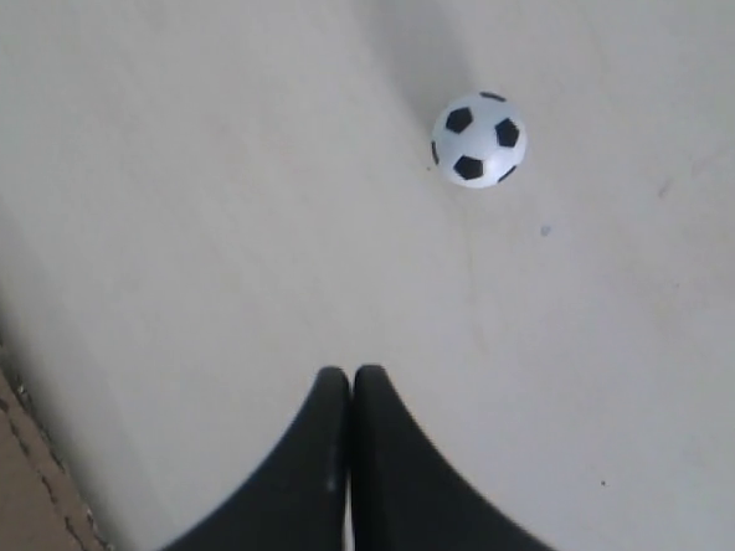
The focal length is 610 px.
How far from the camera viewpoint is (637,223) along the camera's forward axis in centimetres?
25.7

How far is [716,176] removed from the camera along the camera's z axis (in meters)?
0.258

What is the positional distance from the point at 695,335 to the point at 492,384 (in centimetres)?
8.7

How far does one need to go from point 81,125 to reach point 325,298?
12.1cm

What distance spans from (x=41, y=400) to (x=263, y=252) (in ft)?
0.349

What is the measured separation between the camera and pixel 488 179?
22.5cm

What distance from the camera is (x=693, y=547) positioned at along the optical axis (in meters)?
0.263

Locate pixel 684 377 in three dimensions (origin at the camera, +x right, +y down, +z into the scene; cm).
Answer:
(13.1, 4.2, 26.1)

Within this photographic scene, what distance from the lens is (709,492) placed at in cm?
26.2

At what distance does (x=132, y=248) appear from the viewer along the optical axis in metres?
0.248

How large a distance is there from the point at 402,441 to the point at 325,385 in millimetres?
22

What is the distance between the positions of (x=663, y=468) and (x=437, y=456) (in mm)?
215

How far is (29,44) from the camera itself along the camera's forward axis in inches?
9.57

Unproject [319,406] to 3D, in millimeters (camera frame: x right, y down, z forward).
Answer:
(-8, 21, 99)

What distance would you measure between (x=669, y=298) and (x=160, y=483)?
0.728 feet

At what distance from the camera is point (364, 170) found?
252 millimetres

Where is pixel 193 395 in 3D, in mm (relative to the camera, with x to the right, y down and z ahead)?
(-71, 49, 251)

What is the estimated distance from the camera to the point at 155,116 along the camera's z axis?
0.809ft
